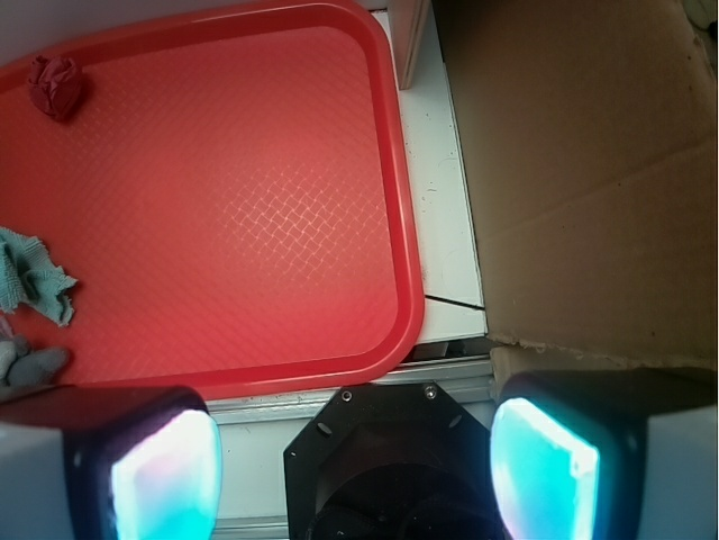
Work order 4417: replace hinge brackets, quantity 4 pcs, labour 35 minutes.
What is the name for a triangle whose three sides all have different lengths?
A scalene triangle
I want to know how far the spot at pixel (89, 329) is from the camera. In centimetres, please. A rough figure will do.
29 centimetres
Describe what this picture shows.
A view from a robot's gripper looks down on a mostly empty red tray with a few crumpled fabric items at its left side, next to a piece of brown cardboard.
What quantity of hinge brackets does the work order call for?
The work order calls for 4 pcs.
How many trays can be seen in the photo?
There is one tray.
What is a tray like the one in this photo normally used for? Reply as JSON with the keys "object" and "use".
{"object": "tray", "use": "carrying or holding items such as food and dishes"}
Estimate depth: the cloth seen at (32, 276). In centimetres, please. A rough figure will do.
28 centimetres
